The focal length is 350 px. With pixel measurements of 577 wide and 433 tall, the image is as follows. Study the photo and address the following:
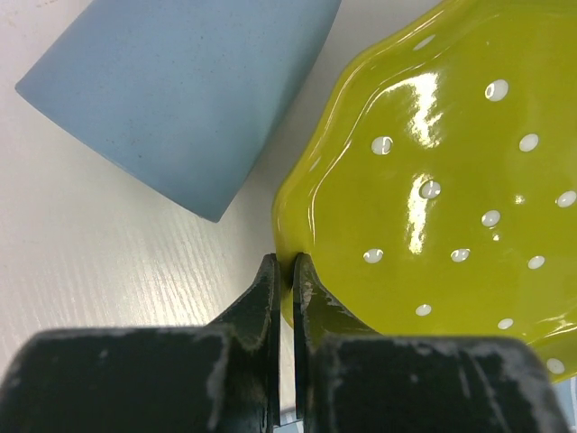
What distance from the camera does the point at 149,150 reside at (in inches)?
3.85

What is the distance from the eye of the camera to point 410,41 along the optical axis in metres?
0.121

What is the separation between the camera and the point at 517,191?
152 millimetres

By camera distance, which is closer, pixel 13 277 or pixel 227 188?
pixel 227 188

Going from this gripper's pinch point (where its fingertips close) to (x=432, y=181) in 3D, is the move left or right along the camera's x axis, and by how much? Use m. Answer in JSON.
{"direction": "right", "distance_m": 0.061}

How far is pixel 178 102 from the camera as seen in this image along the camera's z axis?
3.94 inches

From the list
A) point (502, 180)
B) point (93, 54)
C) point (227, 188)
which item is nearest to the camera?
point (93, 54)

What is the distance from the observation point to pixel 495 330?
0.178 m

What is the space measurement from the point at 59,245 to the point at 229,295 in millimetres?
83

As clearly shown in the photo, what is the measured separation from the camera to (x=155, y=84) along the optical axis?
97mm

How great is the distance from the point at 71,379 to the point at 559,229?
192mm

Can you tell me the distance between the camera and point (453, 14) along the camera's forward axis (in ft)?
0.384

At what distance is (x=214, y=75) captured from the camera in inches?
4.07

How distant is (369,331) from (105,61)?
0.315 ft

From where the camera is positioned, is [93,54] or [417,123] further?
[417,123]

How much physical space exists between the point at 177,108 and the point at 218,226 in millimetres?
79

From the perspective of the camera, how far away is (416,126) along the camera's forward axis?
138 millimetres

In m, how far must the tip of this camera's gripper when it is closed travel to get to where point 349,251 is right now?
0.028

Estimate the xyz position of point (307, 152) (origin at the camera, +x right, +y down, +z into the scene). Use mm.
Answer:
(5, -25, 138)

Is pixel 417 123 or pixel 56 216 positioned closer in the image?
pixel 417 123

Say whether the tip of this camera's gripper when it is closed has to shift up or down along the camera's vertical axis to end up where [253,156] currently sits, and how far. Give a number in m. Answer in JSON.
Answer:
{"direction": "up", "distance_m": 0.041}

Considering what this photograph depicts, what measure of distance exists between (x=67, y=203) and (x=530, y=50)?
201 mm

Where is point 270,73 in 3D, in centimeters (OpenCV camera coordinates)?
(-0.8, -4.7, 11.6)

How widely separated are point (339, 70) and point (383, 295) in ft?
0.357

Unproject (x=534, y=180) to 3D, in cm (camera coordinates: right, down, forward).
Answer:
(10.4, -1.5, 15.1)

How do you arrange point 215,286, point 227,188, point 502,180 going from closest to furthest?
point 227,188 < point 502,180 < point 215,286

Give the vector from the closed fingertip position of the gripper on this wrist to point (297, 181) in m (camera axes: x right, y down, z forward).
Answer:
(0.004, -0.033, -0.008)
